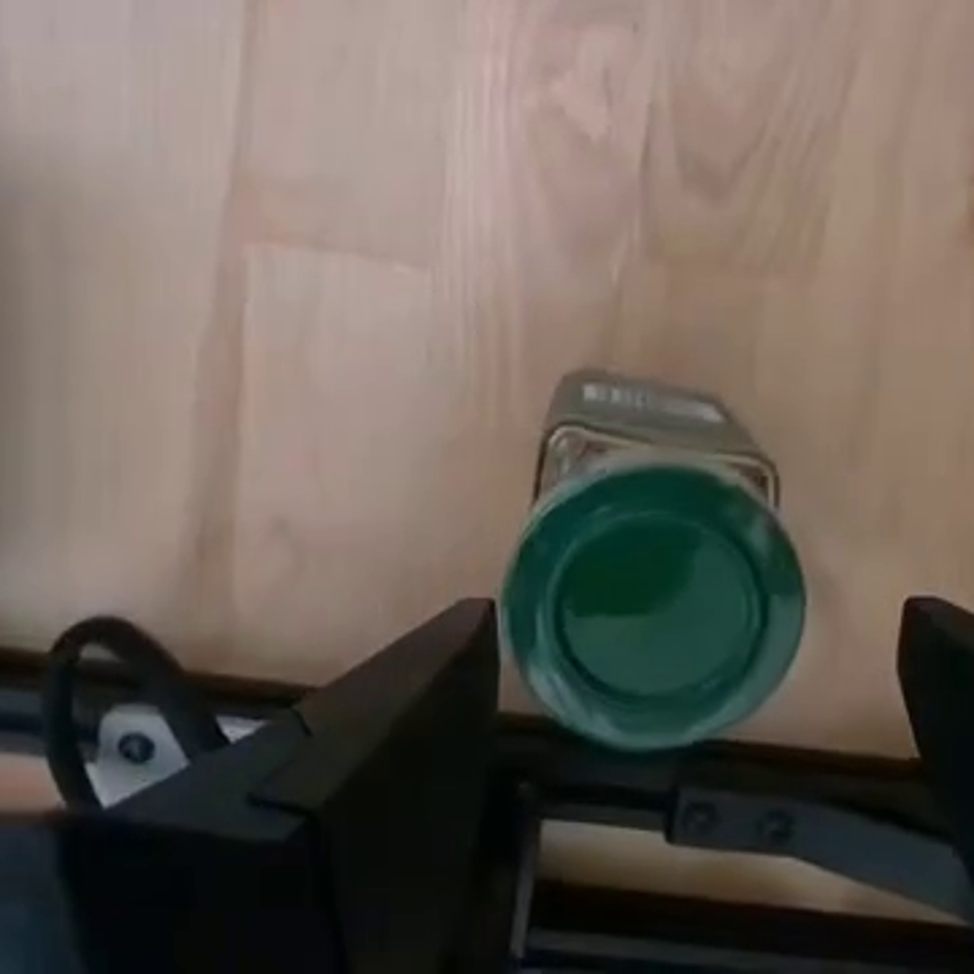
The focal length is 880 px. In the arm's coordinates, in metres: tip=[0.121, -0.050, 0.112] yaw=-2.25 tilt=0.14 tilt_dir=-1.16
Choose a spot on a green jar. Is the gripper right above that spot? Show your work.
Green jar: at (656, 599)
Going straight down, the gripper lands at: (679, 610)
Error right in the image: about -0.004 m
Error up in the image: about 0.002 m
Image right, in the arm's axes = (cos(yaw), sin(yaw)) = (cos(-2.25), sin(-2.25)) = (-0.628, -0.778)
Image up, in the arm's axes = (-sin(yaw), cos(yaw)) = (0.778, -0.628)
Move = error right * image right + error up * image up = -0.004 * (-0.628, -0.778) + 0.002 * (0.778, -0.628) = (0.004, 0.002) m
New position = tip + move = (0.121, -0.050) + (0.004, 0.002) = (0.125, -0.048) m
Distance to move = sqrt(0.004^2 + 0.002^2) = 0.004 m
Lined up (within 0.02 m)? 0.004 < 0.02, so yes
